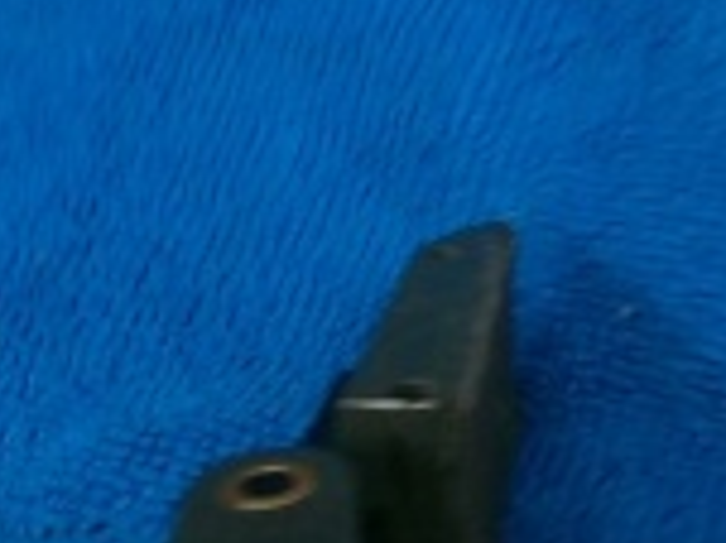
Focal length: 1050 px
Measured from the camera, the cloth @ (262, 74) is 12.6cm away.
Relative to the camera, the spot at (665, 353) sits at a depth of 9.1cm.
Looking through the camera, the spot at (521, 242) is about 10.2cm away.
Of the spot at (93, 156) and the spot at (502, 348), the shallower in depth is the spot at (502, 348).
For the spot at (415, 74) versus the spot at (430, 266), the deeper object is the spot at (415, 74).
In camera coordinates, the spot at (536, 367) has a depth of 9.6cm.
